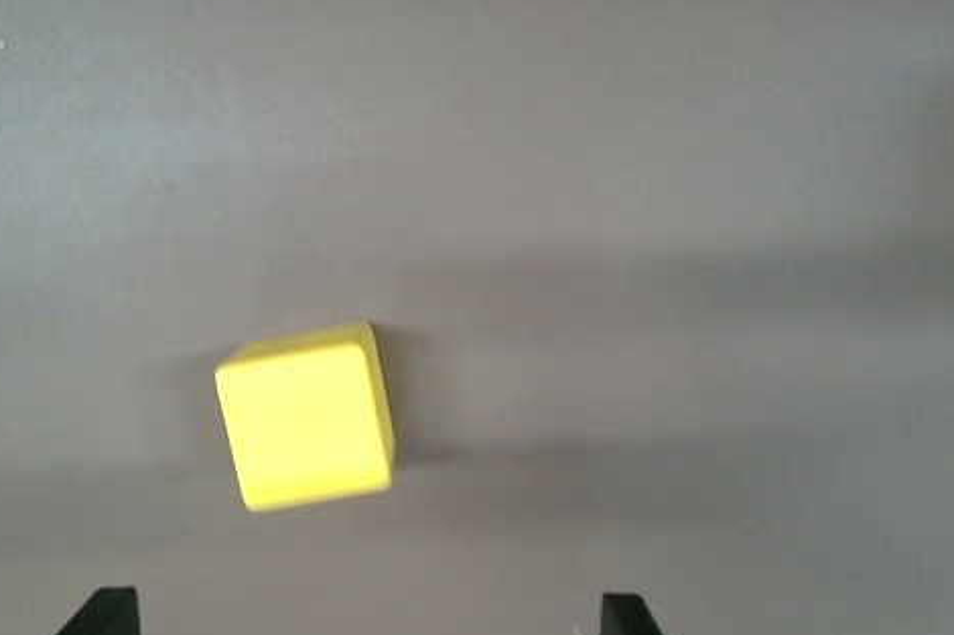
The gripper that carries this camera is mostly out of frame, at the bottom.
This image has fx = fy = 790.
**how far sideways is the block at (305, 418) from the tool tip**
Should be 2.8 centimetres left.

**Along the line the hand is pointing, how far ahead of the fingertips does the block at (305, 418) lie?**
9.4 centimetres forward.

